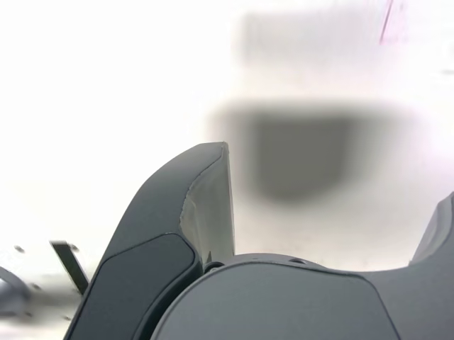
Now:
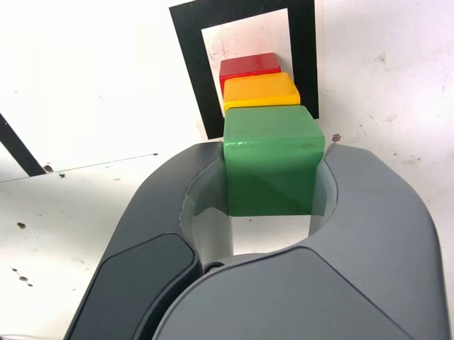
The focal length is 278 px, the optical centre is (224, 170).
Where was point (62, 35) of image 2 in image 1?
hidden
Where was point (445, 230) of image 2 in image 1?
out of view
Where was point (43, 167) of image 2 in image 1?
hidden
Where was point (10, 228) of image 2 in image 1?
out of view
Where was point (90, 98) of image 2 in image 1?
hidden
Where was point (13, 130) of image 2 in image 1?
hidden
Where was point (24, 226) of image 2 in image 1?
out of view
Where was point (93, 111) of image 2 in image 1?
hidden
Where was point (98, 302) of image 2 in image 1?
on the gripper
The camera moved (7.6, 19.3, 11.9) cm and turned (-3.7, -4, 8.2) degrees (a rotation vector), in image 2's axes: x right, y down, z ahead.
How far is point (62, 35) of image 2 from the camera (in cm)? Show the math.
In image 1: hidden, so can't triangulate
Estimated depth ≈ 20.0 cm
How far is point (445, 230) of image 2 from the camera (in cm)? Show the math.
In image 1: out of view, so can't triangulate
Estimated depth ≈ 30.6 cm
